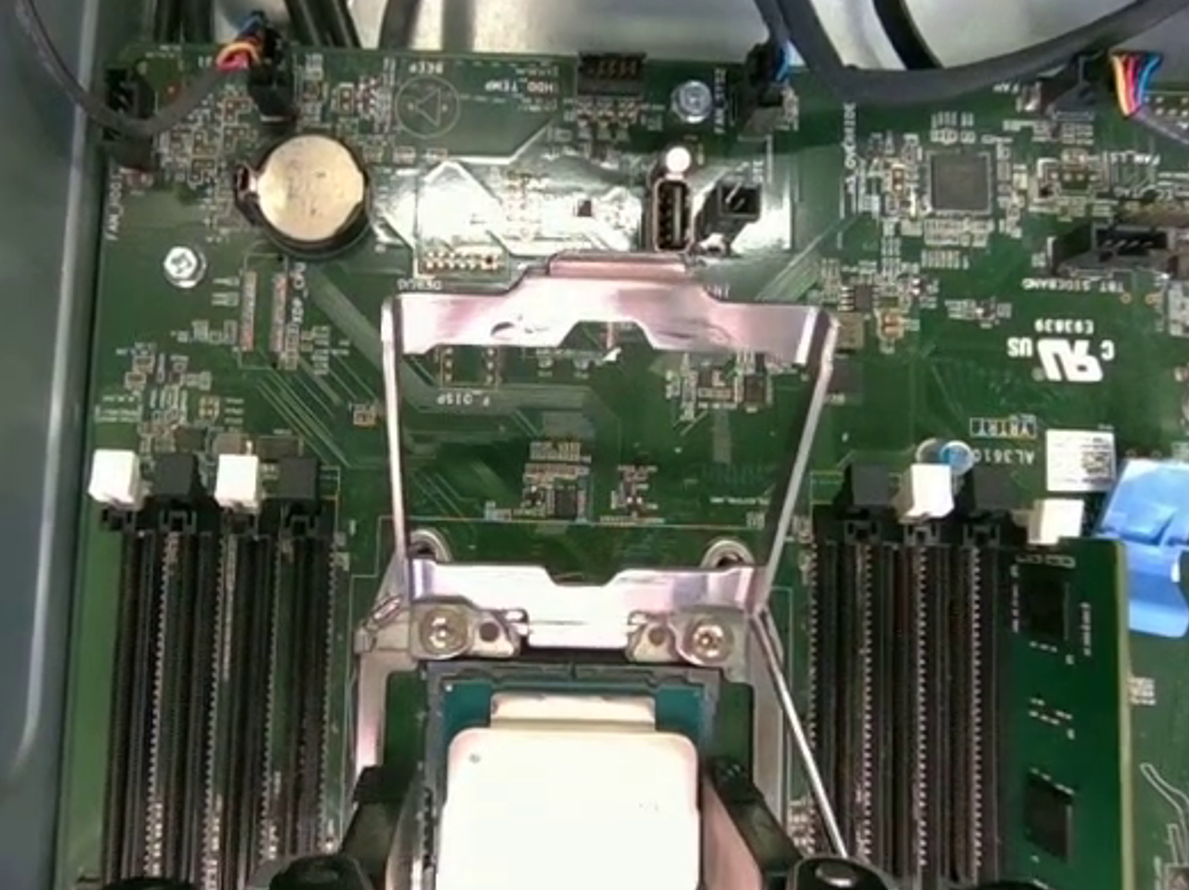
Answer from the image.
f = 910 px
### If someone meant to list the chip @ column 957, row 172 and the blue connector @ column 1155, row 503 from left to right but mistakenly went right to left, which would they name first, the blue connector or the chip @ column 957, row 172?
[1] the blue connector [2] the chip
[1]

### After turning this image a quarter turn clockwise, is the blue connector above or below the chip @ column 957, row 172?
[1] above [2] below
[2]

